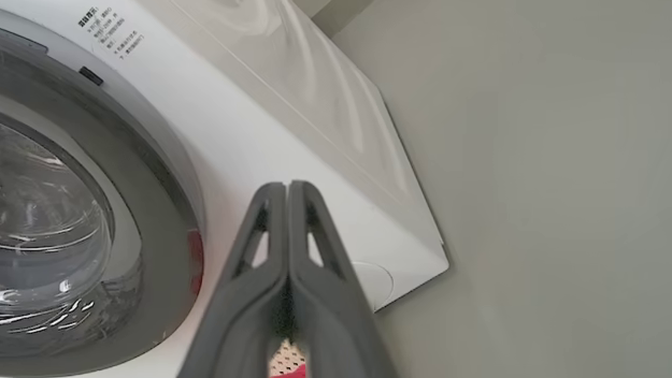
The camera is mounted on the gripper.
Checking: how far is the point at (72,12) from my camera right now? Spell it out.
Thirty-nine centimetres.
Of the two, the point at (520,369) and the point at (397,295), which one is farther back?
The point at (397,295).
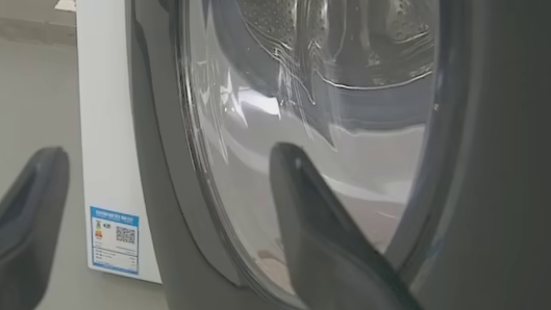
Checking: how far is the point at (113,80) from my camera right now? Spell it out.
Fifty-one centimetres.
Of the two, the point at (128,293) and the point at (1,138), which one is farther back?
The point at (1,138).
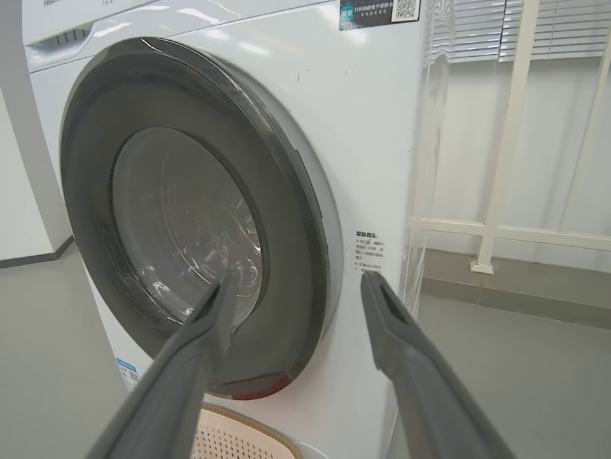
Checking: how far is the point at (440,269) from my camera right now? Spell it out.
One hundred twenty-two centimetres.
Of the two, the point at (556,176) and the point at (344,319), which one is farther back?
The point at (556,176).
